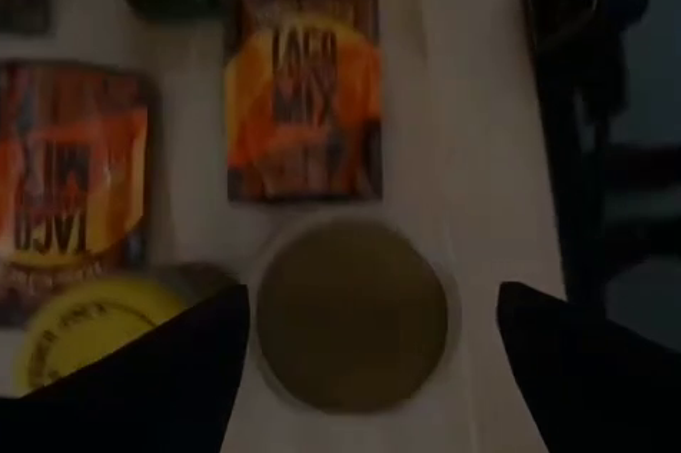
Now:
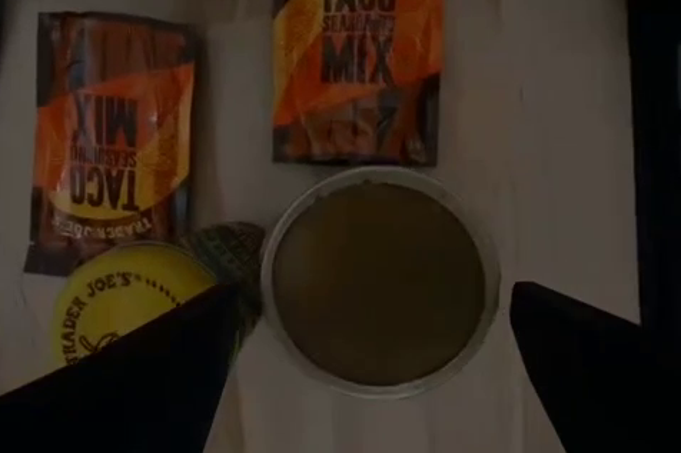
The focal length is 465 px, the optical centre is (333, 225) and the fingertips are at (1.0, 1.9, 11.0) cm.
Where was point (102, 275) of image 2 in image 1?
[75, 306]
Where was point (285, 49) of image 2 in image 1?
[236, 96]
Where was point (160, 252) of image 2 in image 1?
[136, 279]
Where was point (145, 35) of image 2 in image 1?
[96, 81]
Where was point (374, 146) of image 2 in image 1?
[325, 182]
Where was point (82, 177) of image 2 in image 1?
[28, 223]
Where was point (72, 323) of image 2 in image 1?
[41, 358]
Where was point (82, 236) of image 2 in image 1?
[26, 284]
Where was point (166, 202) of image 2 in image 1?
[120, 244]
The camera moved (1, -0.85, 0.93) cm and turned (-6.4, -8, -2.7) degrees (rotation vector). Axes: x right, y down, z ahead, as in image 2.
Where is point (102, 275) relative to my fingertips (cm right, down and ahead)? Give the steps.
Match in image 1: (75, 306)
Lens distortion: small
With the camera's turn undone = (75, 306) rotated by (6.4, 8, 2.7) degrees = (155, 240)
Disparity in x = 155 - 102 = 53 px
Pixels from centre = 155 - 333 = -178 px
Depth = (focal length · move right - pixels from centre · move ahead) / disparity = (465 · 1 - (-178) · 0.93) / 53 = (465 - (-165.54)) / 53 = 630.54 / 53 = 11.9 cm
Right of the camera = (x - centre x) · depth / focal length = (102 - 333) · 11.9 / 465 = -5.9 cm
Down from the camera = (y - centre y) · depth / focal length = (275 - 225) · 11.9 / 465 = 1.3 cm
Offset = (right, down, depth) - fingertips = (-5.9, 1.3, 11.9) - (1.0, 1.9, 11.0) = (-6.9, -0.6, 0.9) cm
Between the fingers? no
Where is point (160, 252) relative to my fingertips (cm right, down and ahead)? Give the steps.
Match in image 1: (136, 279)
Lens distortion: small
With the camera's turn undone = (136, 279) rotated by (6.4, 8, 2.7) degrees = (209, 218)
Disparity in x = 209 - 160 = 49 px
Pixels from centre = 209 - 333 = -124 px
Depth = (focal length · move right - pixels from centre · move ahead) / disparity = (465 · 1 - (-124) · 0.93) / 49 = (465 - (-115.32)) / 49 = 580.32 / 49 = 11.8 cm
Right of the camera = (x - centre x) · depth / focal length = (160 - 333) · 11.8 / 465 = -4.4 cm
Down from the camera = (y - centre y) · depth / focal length = (252 - 225) · 11.8 / 465 = 0.7 cm
Offset = (right, down, depth) - fingertips = (-4.4, 0.7, 11.8) - (1.0, 1.9, 11.0) = (-5.4, -1.2, 0.8) cm
Between the fingers? no
